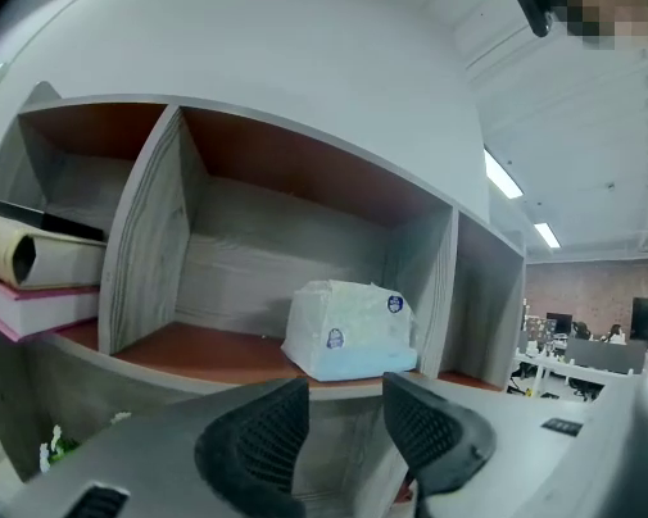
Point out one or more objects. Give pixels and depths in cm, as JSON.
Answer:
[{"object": "pack", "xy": [350, 328], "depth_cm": 17.6}]

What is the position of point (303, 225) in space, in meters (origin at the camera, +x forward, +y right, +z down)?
(0.284, -0.030, -0.050)

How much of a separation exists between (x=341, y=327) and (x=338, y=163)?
16.1cm

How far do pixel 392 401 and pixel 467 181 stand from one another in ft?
1.936

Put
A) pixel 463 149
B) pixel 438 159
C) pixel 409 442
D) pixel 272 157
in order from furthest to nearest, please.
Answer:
pixel 463 149
pixel 438 159
pixel 272 157
pixel 409 442

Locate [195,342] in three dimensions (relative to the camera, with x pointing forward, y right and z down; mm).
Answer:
(177, -137, 85)

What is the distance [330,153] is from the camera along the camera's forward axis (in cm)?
17.4

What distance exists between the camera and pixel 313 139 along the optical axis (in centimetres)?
15.9

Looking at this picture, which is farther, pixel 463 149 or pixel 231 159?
pixel 463 149

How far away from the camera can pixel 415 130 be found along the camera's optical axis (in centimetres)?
39.1

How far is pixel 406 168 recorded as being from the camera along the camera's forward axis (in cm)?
36.3

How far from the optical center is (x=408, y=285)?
0.813ft

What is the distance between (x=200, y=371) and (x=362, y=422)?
0.911 feet

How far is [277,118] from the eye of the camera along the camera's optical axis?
0.490ft

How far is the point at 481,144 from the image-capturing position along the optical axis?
50.6cm

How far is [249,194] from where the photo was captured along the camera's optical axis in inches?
10.44

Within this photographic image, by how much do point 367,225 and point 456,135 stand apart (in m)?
0.470

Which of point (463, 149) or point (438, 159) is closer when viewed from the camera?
point (438, 159)
